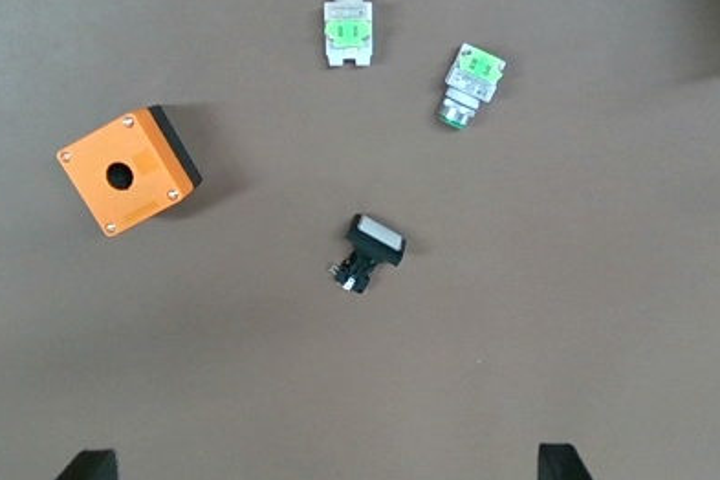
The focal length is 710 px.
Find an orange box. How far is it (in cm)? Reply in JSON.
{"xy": [129, 169], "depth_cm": 55.0}
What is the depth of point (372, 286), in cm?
62.9
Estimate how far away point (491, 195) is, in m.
0.61
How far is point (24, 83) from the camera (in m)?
0.59
